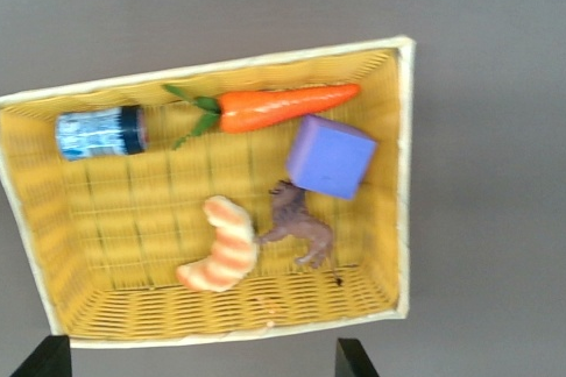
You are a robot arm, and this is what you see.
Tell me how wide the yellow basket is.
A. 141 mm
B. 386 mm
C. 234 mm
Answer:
B
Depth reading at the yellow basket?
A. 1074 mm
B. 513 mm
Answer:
B
